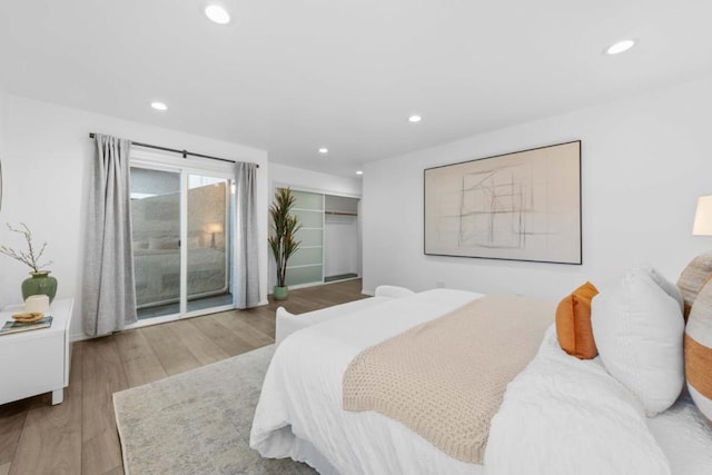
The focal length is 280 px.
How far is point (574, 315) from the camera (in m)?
1.090
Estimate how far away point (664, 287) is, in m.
1.028
